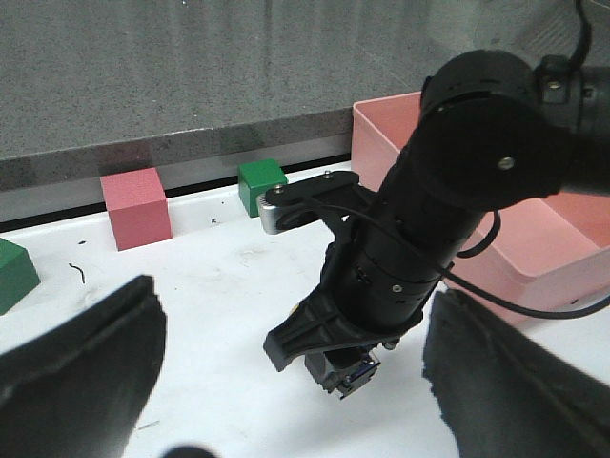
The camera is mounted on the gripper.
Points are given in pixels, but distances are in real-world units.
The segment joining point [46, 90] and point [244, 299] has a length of 14 inches.
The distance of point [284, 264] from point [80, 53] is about 17 inches.
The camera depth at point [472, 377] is 4 inches.
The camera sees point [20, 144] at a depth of 19 inches.
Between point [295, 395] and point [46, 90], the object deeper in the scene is point [46, 90].
